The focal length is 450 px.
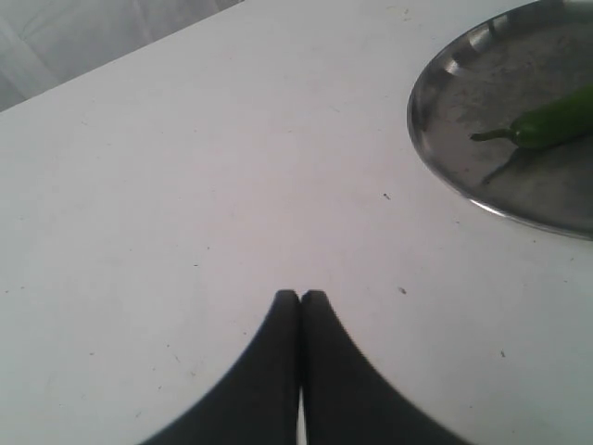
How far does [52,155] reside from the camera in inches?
21.70

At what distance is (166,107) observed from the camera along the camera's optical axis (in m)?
0.54

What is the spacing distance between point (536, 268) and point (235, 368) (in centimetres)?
21.4

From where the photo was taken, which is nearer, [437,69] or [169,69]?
[437,69]

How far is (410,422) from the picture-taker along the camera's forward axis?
2.52 inches

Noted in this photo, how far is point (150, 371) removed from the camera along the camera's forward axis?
0.28 meters

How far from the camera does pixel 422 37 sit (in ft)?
1.48

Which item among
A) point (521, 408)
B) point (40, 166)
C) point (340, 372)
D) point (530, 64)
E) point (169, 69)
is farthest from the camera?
point (169, 69)

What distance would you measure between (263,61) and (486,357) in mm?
426

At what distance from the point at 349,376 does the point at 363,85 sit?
0.38m

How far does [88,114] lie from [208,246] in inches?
14.62

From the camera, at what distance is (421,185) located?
12.36 inches

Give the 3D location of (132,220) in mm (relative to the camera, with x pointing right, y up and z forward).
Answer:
(-142, -16, 398)

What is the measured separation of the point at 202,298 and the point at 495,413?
184mm

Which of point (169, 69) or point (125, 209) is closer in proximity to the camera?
point (125, 209)

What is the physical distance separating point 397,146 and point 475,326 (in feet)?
0.52

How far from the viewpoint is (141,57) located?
27.98 inches

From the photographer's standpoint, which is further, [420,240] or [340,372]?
[420,240]

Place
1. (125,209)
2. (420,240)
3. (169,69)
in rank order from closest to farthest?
(420,240) < (125,209) < (169,69)

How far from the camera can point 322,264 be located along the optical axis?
292 millimetres

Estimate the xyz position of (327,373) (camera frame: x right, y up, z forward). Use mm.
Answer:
(5, -29, 78)

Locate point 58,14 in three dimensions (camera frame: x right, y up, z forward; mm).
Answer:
(-351, 278, 683)

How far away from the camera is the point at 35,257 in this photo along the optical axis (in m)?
0.41
